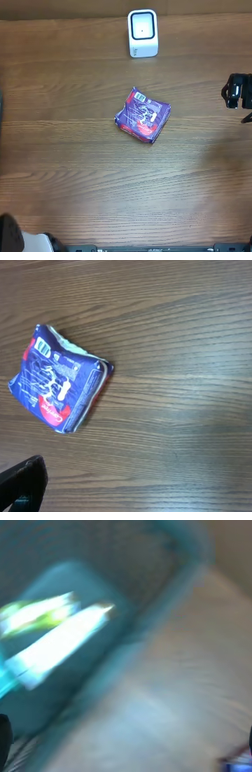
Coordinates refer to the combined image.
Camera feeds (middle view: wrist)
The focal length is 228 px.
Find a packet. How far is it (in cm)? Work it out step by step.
Position in the image: (59, 386)
Edges: (34, 414), (76, 345)
Span in the image = √((76 − 34)² + (414 − 345)²) = 81 px
Physical span ≈ 12.5 cm
Depth = focal length × physical span ÷ span in the image = 228 × 12.5 ÷ 81 = 35.2 cm
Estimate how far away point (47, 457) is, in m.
0.406
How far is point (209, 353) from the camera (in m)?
0.337
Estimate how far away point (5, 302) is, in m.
0.436
